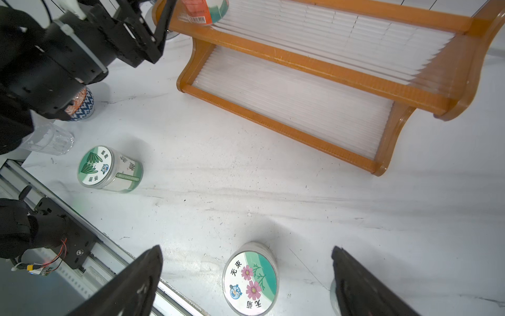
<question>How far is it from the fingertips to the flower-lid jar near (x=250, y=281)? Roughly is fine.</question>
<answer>19 cm, roughly.</answer>
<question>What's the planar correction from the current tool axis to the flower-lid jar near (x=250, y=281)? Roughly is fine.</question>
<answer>The gripper should go 1 cm right and 17 cm down.</answer>
